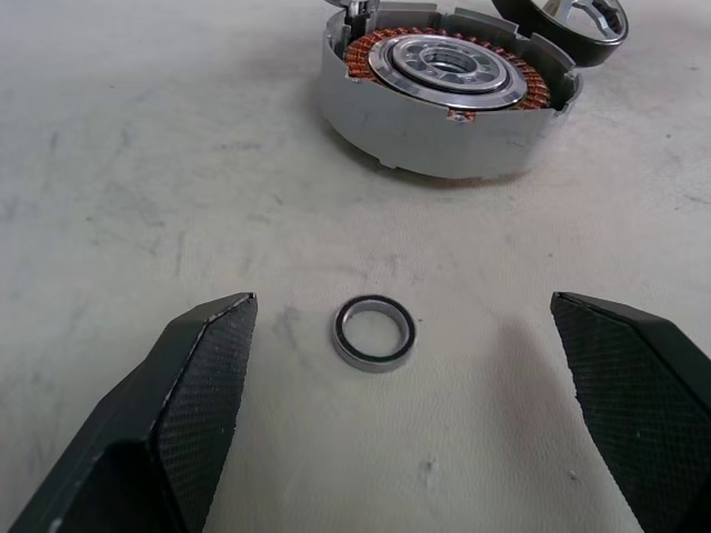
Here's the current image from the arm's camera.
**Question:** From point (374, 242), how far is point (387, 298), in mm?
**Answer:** 21 mm

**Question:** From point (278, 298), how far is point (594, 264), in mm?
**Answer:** 95 mm

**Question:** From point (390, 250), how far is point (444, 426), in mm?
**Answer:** 51 mm

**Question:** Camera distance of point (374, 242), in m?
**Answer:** 0.127 m

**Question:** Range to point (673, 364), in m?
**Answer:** 0.064 m

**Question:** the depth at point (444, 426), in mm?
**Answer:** 96 mm

